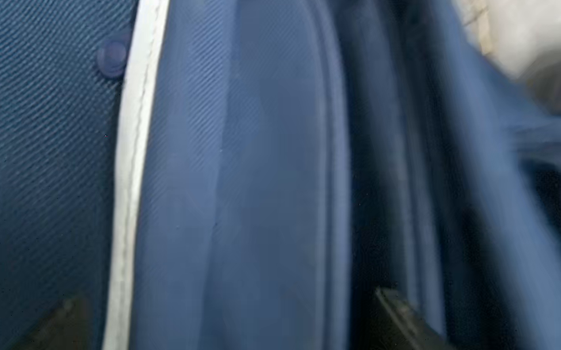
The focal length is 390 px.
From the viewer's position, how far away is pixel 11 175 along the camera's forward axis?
0.10 metres

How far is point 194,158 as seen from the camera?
99mm

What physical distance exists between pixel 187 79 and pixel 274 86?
23 mm

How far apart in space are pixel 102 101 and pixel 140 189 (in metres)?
0.03

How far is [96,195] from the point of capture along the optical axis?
0.337 feet

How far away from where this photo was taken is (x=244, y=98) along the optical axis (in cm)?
10.2

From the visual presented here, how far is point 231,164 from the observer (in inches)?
4.08

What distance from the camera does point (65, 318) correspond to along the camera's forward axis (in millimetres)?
87

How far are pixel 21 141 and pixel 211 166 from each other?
5.8 cm

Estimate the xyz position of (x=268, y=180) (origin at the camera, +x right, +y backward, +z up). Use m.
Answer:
(-0.003, -0.099, -0.001)

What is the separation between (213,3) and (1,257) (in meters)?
0.09

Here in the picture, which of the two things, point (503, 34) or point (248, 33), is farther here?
point (503, 34)

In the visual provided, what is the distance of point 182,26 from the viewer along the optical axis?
0.328ft

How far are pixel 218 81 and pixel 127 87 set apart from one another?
25mm

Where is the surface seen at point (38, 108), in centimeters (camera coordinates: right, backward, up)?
(-7.1, -10.5, 1.8)

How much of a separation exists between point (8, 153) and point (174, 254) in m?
0.06

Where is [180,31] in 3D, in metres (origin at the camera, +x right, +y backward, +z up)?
(-0.028, -0.100, 0.037)

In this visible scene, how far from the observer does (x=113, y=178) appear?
0.10m

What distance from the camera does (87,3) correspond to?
0.347 ft

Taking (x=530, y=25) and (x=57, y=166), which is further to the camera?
(x=530, y=25)

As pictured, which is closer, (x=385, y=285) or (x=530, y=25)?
(x=385, y=285)
